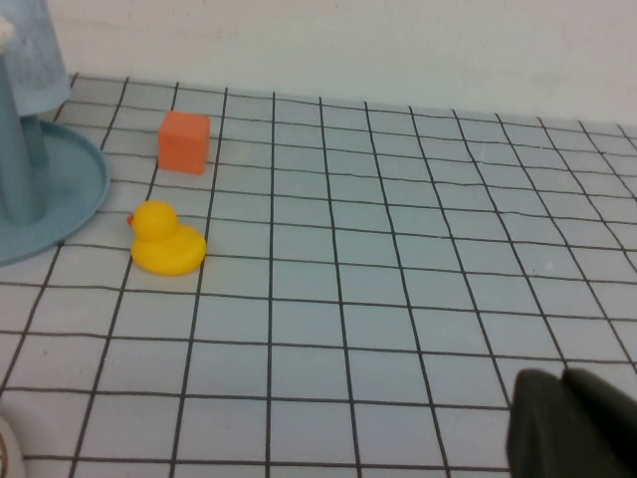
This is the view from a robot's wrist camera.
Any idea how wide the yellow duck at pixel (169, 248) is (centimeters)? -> 4.9
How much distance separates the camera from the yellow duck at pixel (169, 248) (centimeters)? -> 36.9
